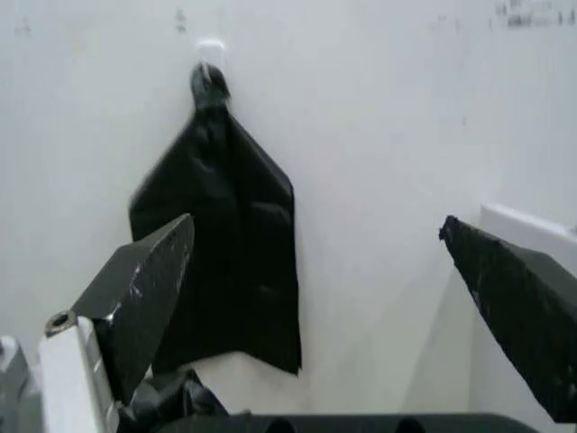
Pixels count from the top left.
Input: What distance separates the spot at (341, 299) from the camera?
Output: 21.0 inches
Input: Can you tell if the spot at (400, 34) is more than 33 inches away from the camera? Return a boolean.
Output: false
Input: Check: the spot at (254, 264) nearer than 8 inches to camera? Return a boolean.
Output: false
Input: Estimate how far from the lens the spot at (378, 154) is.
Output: 19.5 inches
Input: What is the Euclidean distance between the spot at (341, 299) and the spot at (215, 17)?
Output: 16.8 inches
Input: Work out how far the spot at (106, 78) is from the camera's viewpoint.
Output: 20.3 inches
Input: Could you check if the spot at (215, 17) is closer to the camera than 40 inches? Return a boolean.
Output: true
